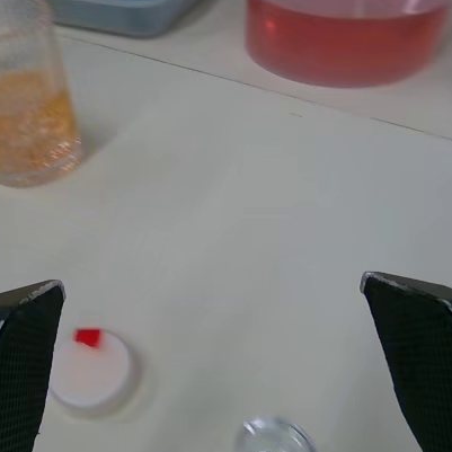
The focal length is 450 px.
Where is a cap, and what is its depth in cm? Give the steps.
Pixel: (89, 372)
Edge pixels: (61, 342), (122, 403)
Apparent size = √((122 − 61)² + (403 − 342)²) = 86 px
Actual size ≈ 3.8 cm
Depth = focal length × actual size / apparent size = 450 × 3.8 / 86 = 19.9 cm
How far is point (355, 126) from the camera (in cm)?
30.9
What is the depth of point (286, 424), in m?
0.17
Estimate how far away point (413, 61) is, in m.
0.35
